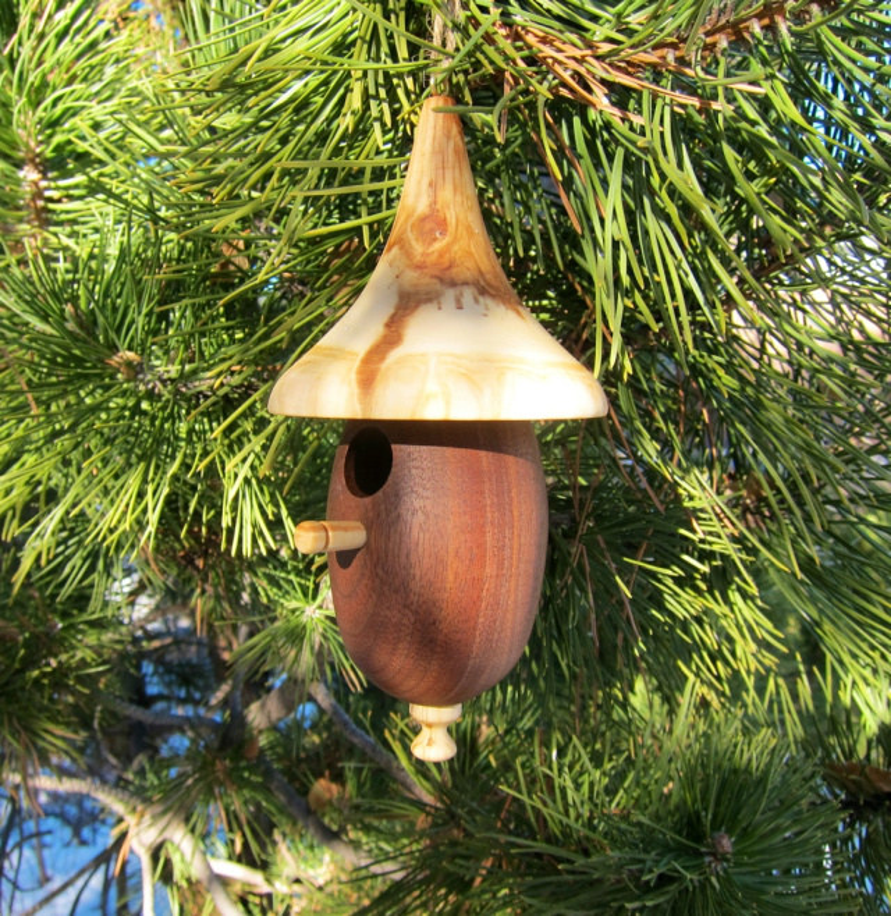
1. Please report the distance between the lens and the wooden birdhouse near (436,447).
32.3 cm
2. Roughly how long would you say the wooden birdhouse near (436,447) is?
16.7 cm
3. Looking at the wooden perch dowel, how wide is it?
0.7 cm
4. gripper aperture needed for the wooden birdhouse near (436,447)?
8.3 cm
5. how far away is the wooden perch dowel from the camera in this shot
31.6 cm
